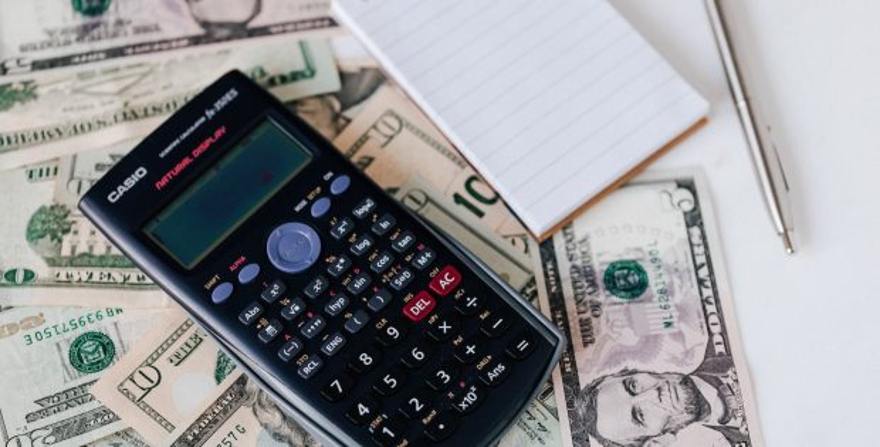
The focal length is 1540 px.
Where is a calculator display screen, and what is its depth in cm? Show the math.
Location: (227, 193)
Endpoints: (163, 249), (293, 138)
Span in pixels = √((293 − 163)² + (249 − 138)²) = 171 px
Real span ≈ 6.2 cm
Depth = focal length × real span / span in pixels = 1540 × 6.2 / 171 = 55.8 cm
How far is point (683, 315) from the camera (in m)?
0.57
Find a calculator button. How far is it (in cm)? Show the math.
Location: (293, 247)
Endpoints: (266, 251), (320, 243)
Span in pixels = √((320 − 266)² + (251 − 243)²) = 55 px
Real span ≈ 2.0 cm
Depth = focal length × real span / span in pixels = 1540 × 2.0 / 55 = 56.0 cm
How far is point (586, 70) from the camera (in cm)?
59.3
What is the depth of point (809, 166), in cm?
58.9
